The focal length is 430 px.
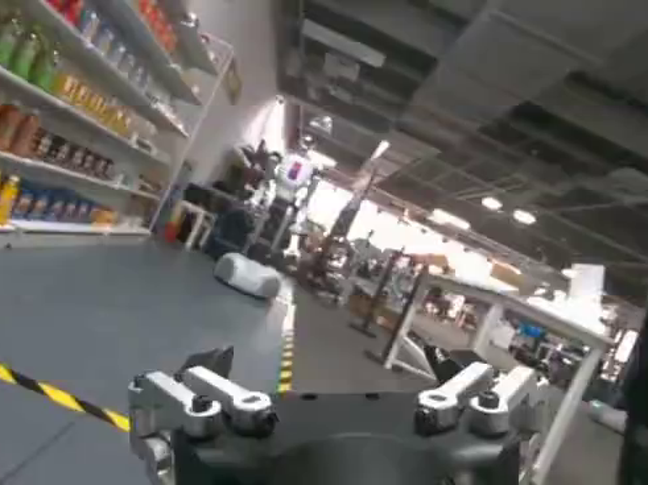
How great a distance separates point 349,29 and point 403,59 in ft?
2.104

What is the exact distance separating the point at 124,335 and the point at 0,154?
0.880m

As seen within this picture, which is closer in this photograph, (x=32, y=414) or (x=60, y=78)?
(x=32, y=414)

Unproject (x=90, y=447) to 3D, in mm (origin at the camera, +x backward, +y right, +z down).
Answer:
(-879, -494, 434)

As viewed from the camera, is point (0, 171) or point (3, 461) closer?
point (3, 461)

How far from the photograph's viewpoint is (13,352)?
109.6 centimetres

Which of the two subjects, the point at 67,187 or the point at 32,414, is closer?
the point at 32,414

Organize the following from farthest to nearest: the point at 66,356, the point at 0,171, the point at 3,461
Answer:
the point at 0,171 → the point at 66,356 → the point at 3,461

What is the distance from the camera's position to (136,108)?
283.8 cm

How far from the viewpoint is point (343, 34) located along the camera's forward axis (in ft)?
14.638

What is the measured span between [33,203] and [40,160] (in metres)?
0.277

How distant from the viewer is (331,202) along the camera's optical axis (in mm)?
5878

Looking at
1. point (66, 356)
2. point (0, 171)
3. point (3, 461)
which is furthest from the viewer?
point (0, 171)

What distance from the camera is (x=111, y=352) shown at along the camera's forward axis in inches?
54.24

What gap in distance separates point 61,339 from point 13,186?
2.951 feet

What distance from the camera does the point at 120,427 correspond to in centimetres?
99.8

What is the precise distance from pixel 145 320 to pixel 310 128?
4.806 meters

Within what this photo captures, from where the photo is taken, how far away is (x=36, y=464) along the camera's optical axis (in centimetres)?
76.2

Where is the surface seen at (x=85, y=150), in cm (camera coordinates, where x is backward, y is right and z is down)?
(-235.2, -133.4, -51.1)

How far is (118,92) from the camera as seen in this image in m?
2.490

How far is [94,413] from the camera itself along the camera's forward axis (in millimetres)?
1008

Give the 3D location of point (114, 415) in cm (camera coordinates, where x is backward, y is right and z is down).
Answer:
(-103.4, -52.0, 42.9)

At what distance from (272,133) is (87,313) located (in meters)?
4.971
